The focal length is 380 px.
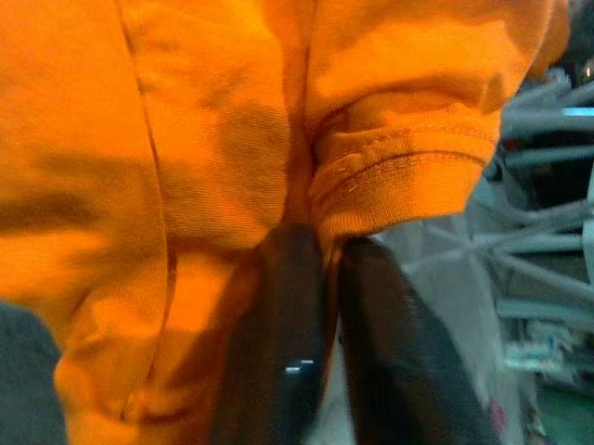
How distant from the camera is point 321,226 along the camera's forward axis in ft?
0.287

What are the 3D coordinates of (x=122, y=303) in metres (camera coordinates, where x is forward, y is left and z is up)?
(0.090, 0.042, -0.020)

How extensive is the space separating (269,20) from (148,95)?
0.035 metres

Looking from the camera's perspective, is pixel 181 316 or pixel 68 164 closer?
pixel 68 164

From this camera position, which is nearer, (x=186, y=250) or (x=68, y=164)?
(x=68, y=164)

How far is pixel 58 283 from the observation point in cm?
8.4

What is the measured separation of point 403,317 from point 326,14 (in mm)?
70

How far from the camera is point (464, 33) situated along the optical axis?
0.087 metres

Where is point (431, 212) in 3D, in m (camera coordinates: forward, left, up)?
(0.081, -0.029, 0.002)

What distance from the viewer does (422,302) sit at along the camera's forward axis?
0.068 m

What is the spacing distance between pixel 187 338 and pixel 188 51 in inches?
2.70

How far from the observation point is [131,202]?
83 mm

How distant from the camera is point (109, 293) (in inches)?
3.52

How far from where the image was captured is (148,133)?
8.3cm

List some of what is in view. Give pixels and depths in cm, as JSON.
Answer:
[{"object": "orange fabric", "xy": [187, 139], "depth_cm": 8.6}]

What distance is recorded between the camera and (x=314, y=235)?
84 millimetres

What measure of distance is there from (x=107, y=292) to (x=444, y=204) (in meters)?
0.080
